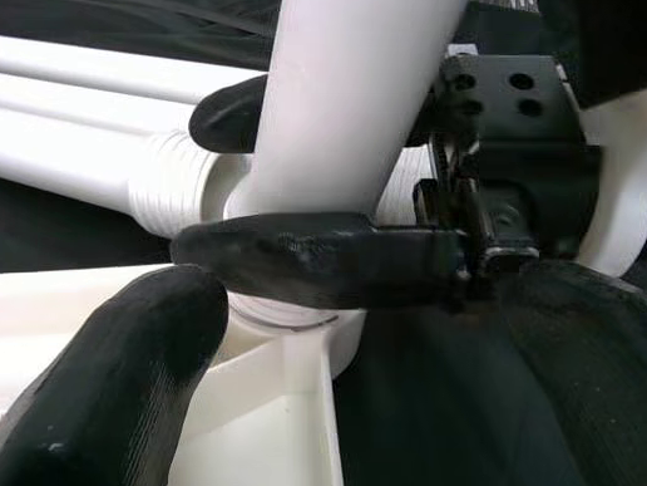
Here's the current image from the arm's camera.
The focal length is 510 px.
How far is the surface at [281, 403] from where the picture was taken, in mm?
179

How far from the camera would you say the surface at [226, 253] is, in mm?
126

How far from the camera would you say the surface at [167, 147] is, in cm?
23.7

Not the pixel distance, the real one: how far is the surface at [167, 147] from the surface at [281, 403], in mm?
130

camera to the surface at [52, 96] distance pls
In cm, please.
28.5

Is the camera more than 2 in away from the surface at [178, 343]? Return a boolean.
True

